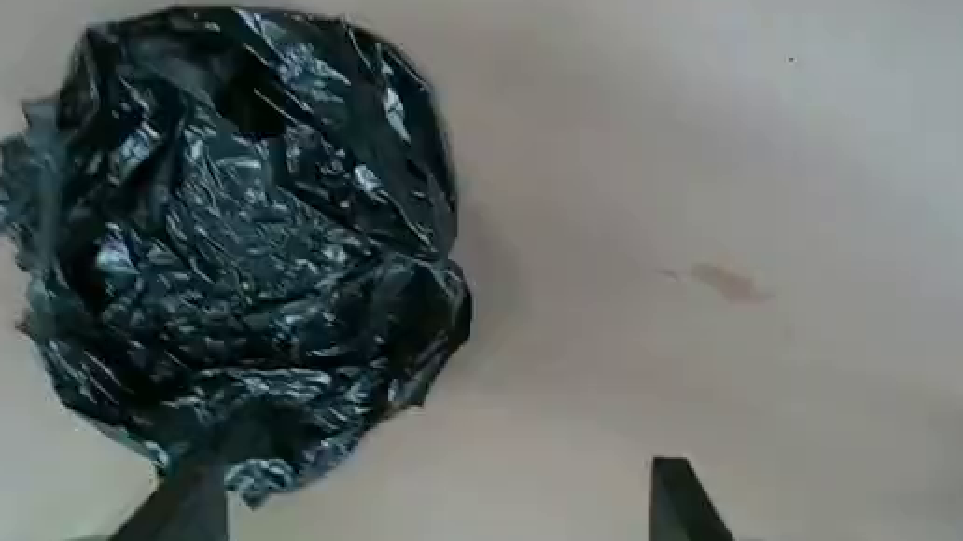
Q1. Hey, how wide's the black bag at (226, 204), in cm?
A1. 33.6

